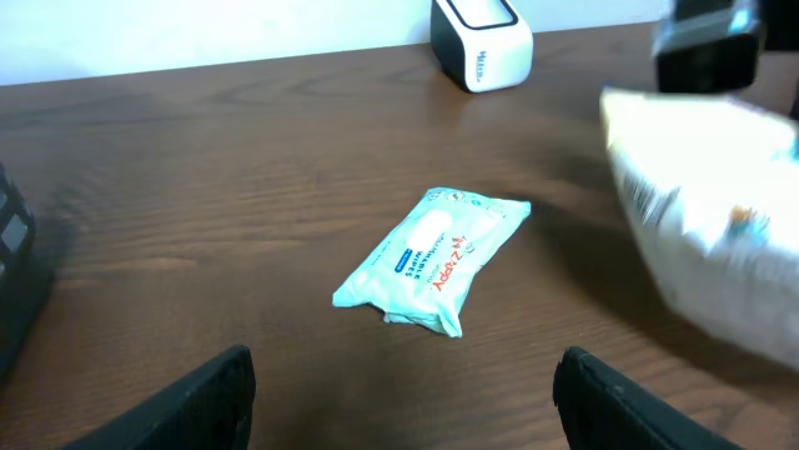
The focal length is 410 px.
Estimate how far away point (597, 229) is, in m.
0.309
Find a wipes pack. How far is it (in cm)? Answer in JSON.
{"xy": [430, 260], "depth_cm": 24.9}
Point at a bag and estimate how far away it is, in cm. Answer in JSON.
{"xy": [712, 219], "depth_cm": 16.8}
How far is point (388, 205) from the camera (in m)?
0.329
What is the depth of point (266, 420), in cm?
20.7
